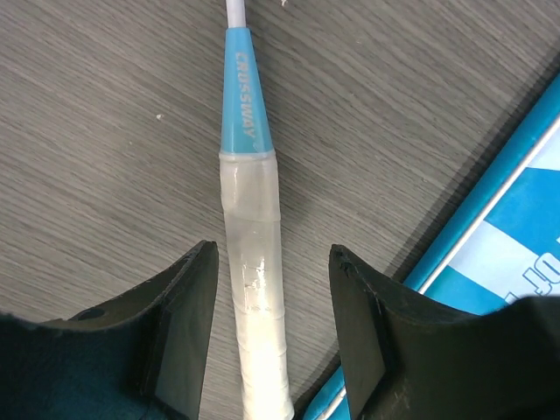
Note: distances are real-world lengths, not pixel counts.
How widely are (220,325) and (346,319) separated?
0.347ft

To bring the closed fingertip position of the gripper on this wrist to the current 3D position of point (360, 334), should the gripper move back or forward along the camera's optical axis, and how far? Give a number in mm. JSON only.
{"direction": "back", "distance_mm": 57}

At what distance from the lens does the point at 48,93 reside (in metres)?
0.148

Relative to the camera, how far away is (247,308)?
165 mm

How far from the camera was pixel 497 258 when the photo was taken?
16.8 cm

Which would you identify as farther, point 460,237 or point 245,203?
point 460,237

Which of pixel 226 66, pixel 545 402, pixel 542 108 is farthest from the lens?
pixel 542 108

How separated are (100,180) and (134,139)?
2.7 centimetres

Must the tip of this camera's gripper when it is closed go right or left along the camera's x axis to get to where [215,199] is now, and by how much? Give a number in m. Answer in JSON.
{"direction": "left", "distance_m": 0.029}

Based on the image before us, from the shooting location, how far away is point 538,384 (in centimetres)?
3.6

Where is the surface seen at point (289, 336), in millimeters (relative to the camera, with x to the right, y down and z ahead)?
(5, 73, 202)

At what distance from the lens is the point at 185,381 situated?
0.311 feet

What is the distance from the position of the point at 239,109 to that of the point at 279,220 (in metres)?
0.052

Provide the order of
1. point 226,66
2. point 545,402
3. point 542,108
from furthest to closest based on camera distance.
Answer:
point 542,108 → point 226,66 → point 545,402

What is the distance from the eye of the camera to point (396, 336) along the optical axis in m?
0.066

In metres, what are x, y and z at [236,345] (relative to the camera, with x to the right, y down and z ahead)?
(-0.026, 0.078, 0.202)

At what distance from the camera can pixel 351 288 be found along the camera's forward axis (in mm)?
104

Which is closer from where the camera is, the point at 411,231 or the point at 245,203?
the point at 245,203

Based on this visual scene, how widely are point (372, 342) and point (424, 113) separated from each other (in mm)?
122

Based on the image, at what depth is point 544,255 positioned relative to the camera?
0.170 meters

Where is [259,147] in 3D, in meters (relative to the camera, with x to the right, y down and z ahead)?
(-0.009, -0.026, 0.137)

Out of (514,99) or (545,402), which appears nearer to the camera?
(545,402)

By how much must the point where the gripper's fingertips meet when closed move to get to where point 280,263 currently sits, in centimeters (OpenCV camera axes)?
(0.3, 0.7, 1.6)

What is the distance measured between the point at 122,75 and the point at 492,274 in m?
0.198

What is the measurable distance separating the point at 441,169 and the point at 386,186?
29 mm

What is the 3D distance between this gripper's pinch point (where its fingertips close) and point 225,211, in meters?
0.028

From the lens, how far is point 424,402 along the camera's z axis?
61 millimetres
